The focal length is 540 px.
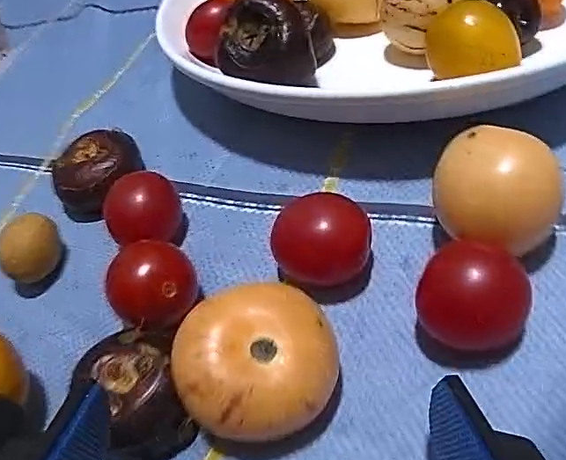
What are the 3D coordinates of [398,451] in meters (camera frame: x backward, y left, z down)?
(-0.134, -0.031, 0.059)

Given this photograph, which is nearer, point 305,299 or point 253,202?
point 305,299

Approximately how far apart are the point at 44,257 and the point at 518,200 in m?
0.17

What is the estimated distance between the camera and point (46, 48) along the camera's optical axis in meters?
0.38

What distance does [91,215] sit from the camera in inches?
9.01

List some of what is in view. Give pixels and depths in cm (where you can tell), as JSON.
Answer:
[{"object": "wrinkled dark brown water chestnut", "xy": [137, 394]}, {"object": "matte tan round fruit", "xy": [29, 246], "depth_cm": 19.6}, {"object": "glossy pale-orange persimmon-like fruit", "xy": [256, 361], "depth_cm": 13.1}]

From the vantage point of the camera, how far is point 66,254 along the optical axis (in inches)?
8.56

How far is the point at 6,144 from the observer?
300mm

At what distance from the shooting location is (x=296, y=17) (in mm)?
213

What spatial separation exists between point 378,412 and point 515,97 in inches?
4.73

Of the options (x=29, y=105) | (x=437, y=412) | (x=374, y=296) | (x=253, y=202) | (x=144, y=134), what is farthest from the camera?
(x=29, y=105)

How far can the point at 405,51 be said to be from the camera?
23.7 centimetres

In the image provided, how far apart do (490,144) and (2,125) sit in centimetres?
30.1

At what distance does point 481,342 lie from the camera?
13.4 cm

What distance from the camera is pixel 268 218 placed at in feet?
0.66

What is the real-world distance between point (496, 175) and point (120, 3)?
365 millimetres

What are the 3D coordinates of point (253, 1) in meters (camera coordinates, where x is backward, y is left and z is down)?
(-0.216, 0.012, -0.097)

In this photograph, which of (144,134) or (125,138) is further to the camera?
(144,134)
